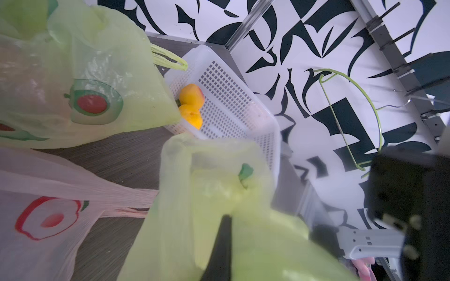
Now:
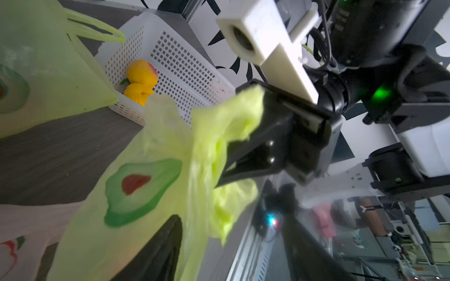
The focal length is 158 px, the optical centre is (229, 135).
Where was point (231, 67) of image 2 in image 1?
[266, 94]
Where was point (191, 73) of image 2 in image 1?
[232, 98]
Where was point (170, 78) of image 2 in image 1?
[213, 101]
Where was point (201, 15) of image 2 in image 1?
[242, 47]
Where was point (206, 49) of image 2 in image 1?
[244, 76]
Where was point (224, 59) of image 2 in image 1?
[260, 86]
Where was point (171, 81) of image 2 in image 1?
[212, 104]
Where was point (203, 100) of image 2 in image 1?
[239, 123]
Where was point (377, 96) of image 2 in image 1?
moved
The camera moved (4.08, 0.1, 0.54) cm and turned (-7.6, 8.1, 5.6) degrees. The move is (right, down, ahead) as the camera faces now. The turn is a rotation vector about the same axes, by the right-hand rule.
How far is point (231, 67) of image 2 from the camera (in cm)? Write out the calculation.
In image 1: (266, 94)
Lens distortion: small, but non-square pixels can throw off triangulation
Estimated depth ≈ 74.1 cm
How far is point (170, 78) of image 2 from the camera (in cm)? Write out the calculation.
In image 1: (213, 101)
Lens distortion: small
With the camera's turn undone = (213, 101) rotated by (7.6, -8.1, -5.6) degrees = (184, 80)
Shift in x = 184 - 170 = 14 px
Pixels from centre = 184 - 229 = -45 px
Depth = (focal length × move right - pixels from centre × move ahead) / shift = (158 × 4.08 - (-45) × 0.54) / 14 = (644.64 - (-24.3)) / 14 = 668.94 / 14 = 47.8 cm
